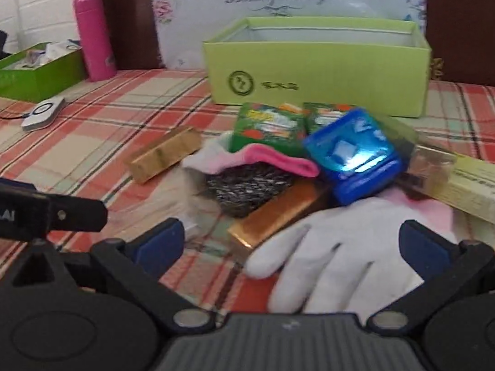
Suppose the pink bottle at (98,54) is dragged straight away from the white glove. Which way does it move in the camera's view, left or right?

Left

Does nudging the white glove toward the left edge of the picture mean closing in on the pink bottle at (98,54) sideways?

Yes

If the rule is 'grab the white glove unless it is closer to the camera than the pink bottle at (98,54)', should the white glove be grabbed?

No

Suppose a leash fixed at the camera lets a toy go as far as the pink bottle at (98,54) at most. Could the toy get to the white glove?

Yes

